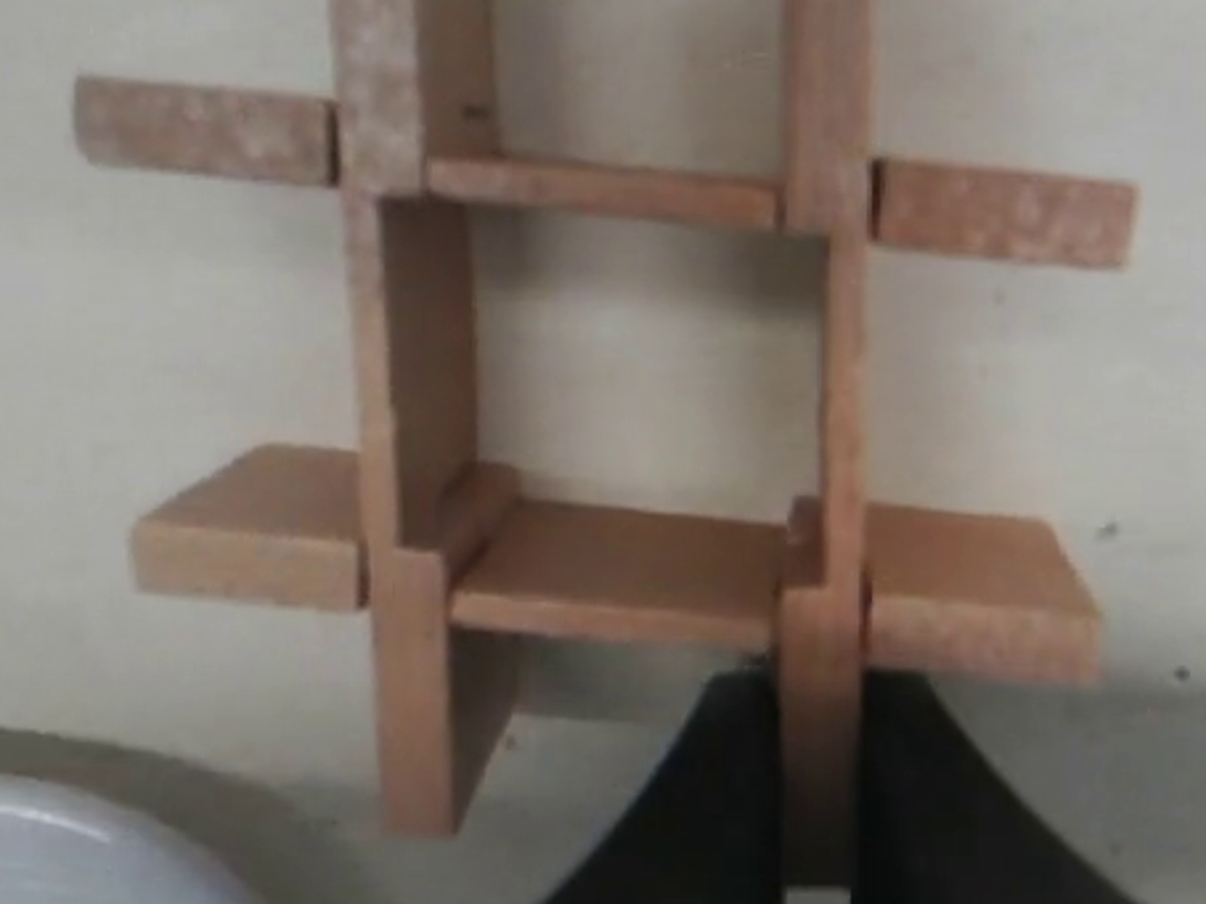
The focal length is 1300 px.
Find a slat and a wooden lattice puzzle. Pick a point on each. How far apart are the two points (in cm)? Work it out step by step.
Slat: pixel (133, 125), depth ≈ 9.4 cm
Wooden lattice puzzle: pixel (398, 528), depth ≈ 10.0 cm
Gap across the image ≈ 3.3 cm
Depth gap = 10.0 − 9.4 = 0.6 cm
Total distance = √(gap across the image² + depth gap²) = √(3.3² + 0.6²) = 3.4 cm
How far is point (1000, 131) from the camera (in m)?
0.115
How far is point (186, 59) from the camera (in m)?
0.116
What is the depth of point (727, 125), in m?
0.116
